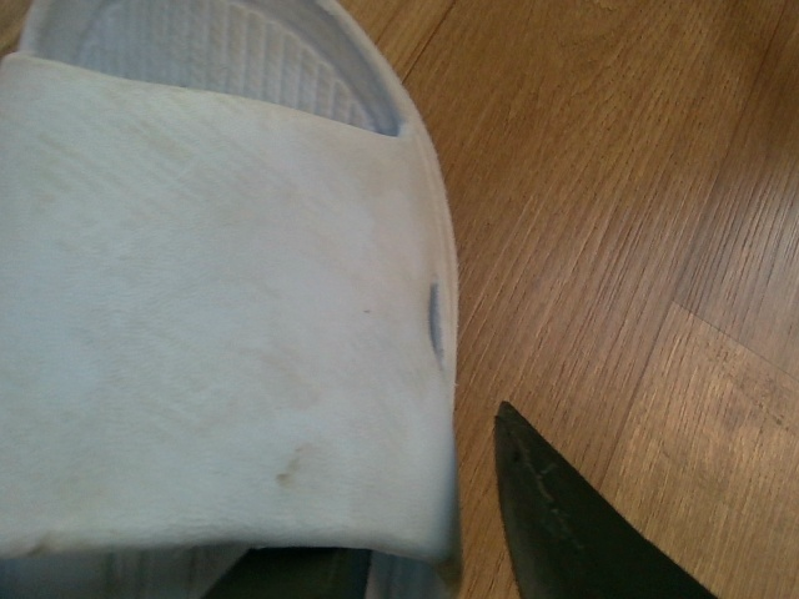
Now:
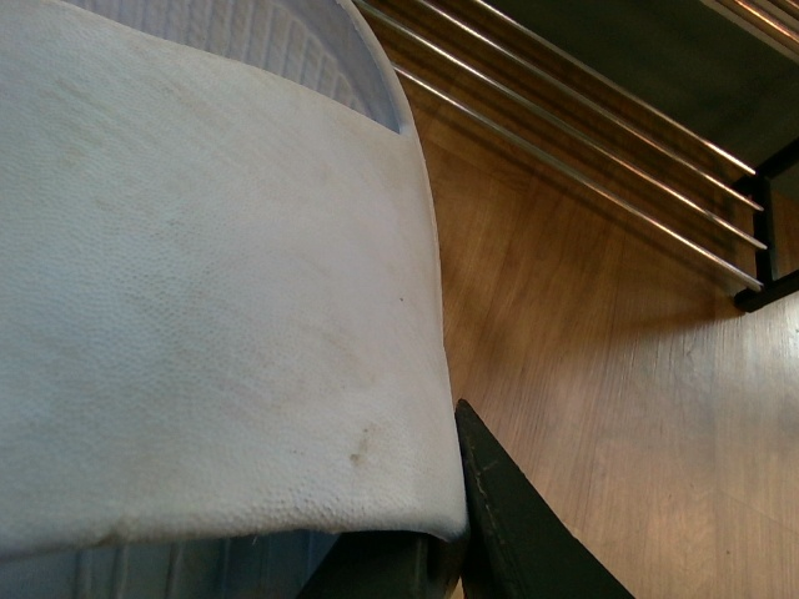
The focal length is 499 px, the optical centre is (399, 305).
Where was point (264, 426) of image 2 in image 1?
moved
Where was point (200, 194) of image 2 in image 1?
moved
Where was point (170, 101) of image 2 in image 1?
moved
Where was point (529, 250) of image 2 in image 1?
out of view
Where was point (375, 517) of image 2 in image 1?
moved
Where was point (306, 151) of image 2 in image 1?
moved
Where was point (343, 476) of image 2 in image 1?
moved
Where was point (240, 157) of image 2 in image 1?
moved
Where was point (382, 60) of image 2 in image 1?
moved
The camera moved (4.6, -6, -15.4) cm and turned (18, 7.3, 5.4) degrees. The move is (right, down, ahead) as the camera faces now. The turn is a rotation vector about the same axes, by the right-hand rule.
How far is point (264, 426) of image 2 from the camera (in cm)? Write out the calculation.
Same point in image 1: it moved, so can't triangulate
Estimated depth: about 5.5 cm
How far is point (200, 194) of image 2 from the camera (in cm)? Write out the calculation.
Same point in image 1: it moved, so can't triangulate
Estimated depth: about 6.2 cm
